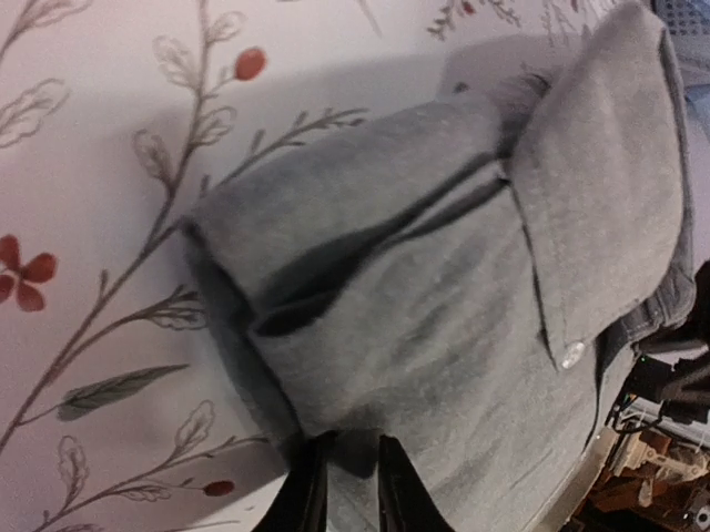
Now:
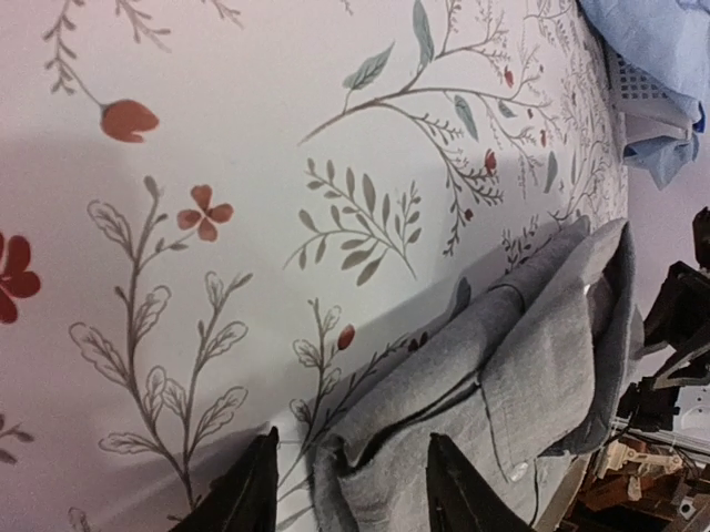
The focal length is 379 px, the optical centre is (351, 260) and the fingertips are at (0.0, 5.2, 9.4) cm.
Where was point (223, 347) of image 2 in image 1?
[52, 17]
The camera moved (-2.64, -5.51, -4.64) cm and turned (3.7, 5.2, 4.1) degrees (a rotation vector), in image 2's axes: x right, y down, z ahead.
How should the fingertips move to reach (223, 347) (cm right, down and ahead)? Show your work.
In image 1: (52, 17)
Lens distortion: too large to triangulate
Estimated depth ≈ 8.4 cm
Right of the camera ≈ -3.0 cm
Down from the camera ≈ 2.0 cm
From the fingertips = (right, down, depth) − fingertips = (-3.0, 2.0, 8.4) − (0.0, 5.2, 9.4) = (-3.0, -3.2, -1.0) cm
Between the fingers? no
